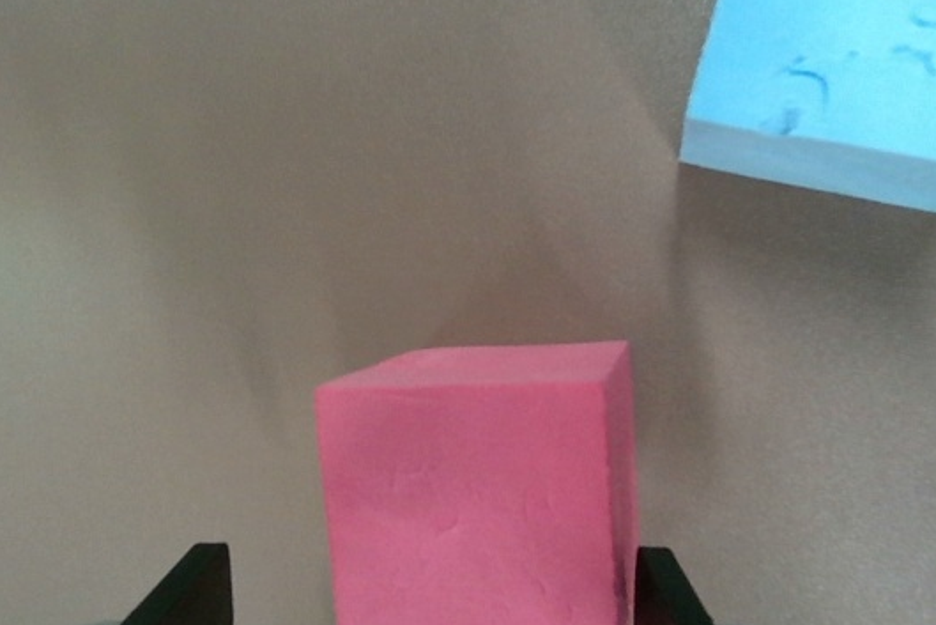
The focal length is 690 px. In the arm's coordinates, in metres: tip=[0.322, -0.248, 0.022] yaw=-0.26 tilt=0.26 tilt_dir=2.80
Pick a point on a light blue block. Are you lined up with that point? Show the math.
Light blue block: pixel (869, 61)
Spot straight below the gripper: (433, 585)
Offset right in the picture ≈ 0.085 m
Offset up in the picture ≈ 0.105 m
Picture right, in the arm's axes = (cos(yaw), sin(yaw)) = (cos(-0.26), sin(-0.26)) = (0.966, -0.257)
Picture up, in the arm's axes = (-sin(yaw), cos(yaw)) = (0.257, 0.966)
Move = offset right * picture right + offset up * picture up = 0.085 * (0.966, -0.257) + 0.105 * (0.257, 0.966) = (0.109, 0.080) m
Target = tip + move = (0.322, -0.248) + (0.109, 0.080) = (0.431, -0.168) m
Distance to move = sqrt(0.109^2 + 0.080^2) = 0.135 m
Lined up (within 0.02 m)? 0.135 >= 0.02, so no
